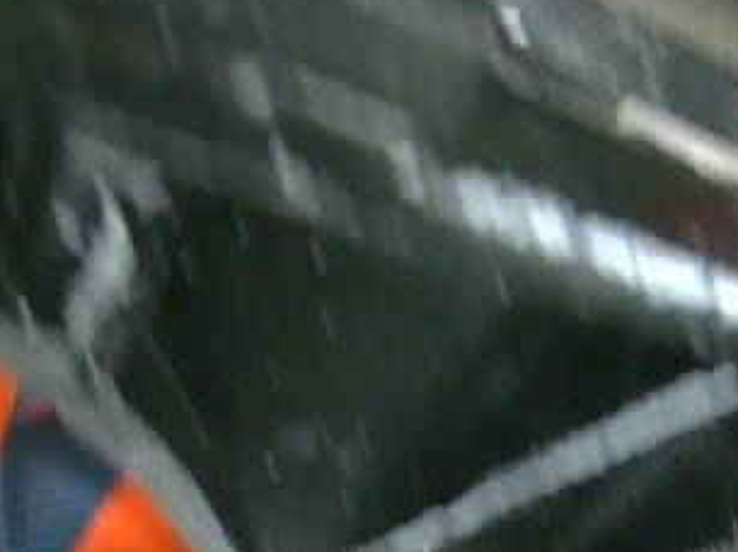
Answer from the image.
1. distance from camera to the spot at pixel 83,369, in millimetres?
60 millimetres.
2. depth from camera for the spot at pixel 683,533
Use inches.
3.0 inches.
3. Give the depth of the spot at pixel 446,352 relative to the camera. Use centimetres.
6.9 centimetres.
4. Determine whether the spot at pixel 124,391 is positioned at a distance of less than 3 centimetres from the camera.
No.
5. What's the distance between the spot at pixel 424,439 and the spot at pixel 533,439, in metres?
0.008 metres.
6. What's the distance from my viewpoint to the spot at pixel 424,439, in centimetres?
7.3 centimetres.
